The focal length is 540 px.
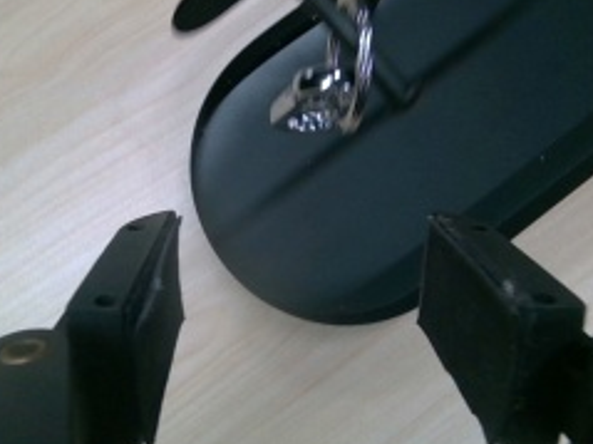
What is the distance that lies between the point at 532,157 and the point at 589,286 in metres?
0.076

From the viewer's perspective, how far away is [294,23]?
0.920 ft

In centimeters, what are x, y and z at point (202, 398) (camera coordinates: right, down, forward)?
(-4.9, 9.1, 27.5)

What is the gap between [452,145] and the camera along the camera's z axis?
299 mm

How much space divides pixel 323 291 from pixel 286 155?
2.95 inches

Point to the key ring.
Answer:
(333, 90)

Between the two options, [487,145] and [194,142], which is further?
[487,145]

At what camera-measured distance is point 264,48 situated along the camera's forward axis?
28.0 centimetres

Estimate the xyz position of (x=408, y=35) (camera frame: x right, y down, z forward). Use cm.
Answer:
(6.0, -10.1, 29.8)

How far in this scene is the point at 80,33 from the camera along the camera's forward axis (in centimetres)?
27.7

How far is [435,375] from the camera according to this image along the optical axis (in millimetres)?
292

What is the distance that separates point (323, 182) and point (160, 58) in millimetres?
110

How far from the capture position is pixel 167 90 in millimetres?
281

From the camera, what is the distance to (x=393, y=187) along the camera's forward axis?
0.964 feet

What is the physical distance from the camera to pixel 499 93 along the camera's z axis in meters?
0.303

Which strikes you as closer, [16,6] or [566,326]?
[566,326]

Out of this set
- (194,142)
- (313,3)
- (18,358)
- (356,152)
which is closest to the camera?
(18,358)

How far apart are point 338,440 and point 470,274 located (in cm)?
22.3
